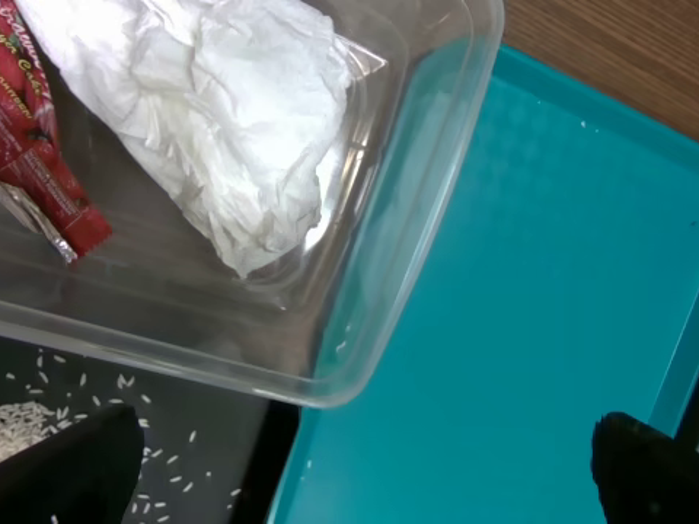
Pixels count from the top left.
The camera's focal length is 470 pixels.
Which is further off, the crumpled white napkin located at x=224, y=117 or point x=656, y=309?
Point x=656, y=309, by depth.

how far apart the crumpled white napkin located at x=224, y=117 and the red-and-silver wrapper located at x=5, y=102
Best guess: 9.0 cm.

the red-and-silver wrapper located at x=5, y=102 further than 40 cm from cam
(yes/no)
No

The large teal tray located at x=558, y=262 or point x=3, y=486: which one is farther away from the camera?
Looks like the large teal tray located at x=558, y=262.

